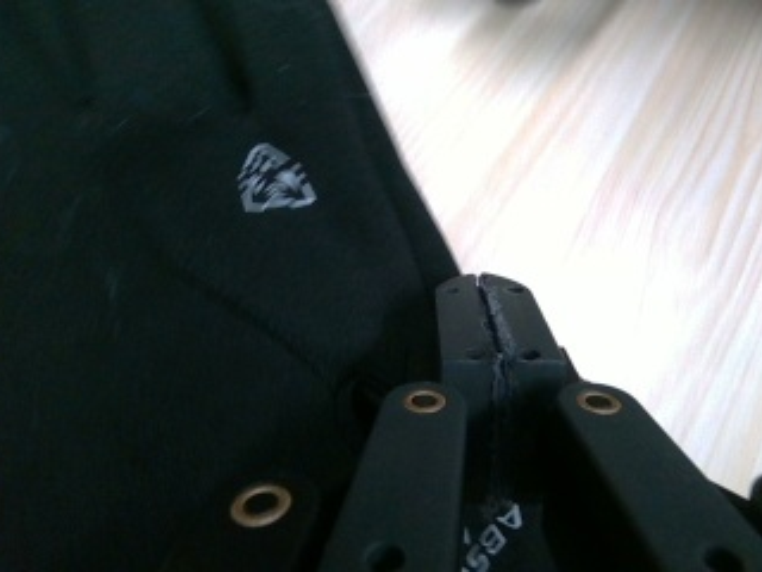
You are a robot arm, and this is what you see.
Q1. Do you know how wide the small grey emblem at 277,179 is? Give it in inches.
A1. About 0.5in.

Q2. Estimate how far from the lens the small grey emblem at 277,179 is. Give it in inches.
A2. About 4.2in.

